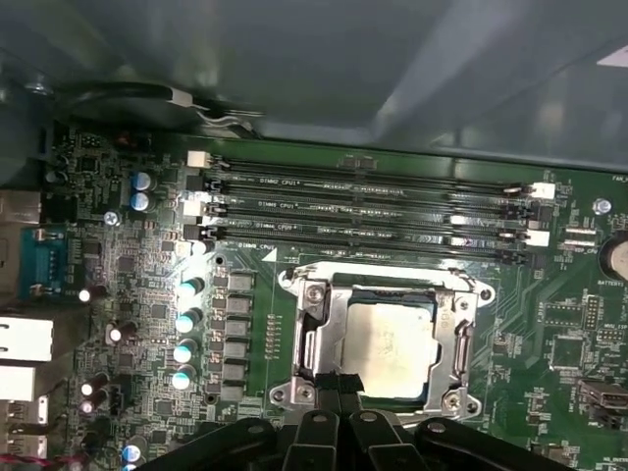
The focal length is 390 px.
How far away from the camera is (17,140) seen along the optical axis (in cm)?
12.4

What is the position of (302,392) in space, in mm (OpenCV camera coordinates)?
(-5, 71, 182)

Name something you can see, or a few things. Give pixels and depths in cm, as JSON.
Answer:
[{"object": "cpu", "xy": [391, 343], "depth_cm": 18.0}]

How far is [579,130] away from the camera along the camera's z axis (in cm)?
13.0

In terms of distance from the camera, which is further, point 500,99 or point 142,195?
point 142,195

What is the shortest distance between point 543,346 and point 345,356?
100 millimetres

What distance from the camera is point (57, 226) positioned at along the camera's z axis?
6.97 inches

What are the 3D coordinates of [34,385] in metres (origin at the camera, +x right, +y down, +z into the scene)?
(-0.113, 0.059, 0.155)

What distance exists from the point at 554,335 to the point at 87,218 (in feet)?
0.76

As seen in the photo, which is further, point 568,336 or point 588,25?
point 568,336

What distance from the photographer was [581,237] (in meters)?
0.19

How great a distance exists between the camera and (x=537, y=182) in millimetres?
185

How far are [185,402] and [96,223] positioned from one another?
0.312 ft

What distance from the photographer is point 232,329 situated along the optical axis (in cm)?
17.8

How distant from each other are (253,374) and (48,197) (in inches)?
4.66

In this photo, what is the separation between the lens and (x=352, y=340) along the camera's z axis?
180 mm

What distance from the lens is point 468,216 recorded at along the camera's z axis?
0.18 metres

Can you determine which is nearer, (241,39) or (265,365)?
(241,39)
